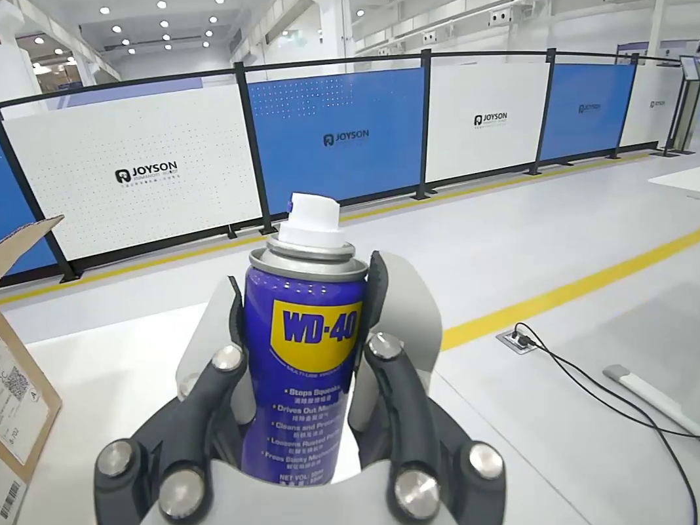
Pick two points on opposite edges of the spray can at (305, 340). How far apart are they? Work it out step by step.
Physical size ~ 3.6 cm
Edges: (245, 332), (355, 348)
Size in pixels = sqrt((355 - 245)**2 + (348 - 332)**2) = 111 px
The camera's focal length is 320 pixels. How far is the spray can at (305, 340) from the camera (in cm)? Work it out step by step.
Depth = focal length * physical size / size in pixels = 320 * 3.6 / 111 = 10.4 cm
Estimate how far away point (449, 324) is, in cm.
134.3
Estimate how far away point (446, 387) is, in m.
1.075
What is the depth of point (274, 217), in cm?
256.3
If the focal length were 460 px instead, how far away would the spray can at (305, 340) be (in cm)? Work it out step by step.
Depth = focal length * physical size / size in pixels = 460 * 3.6 / 111 = 14.9 cm
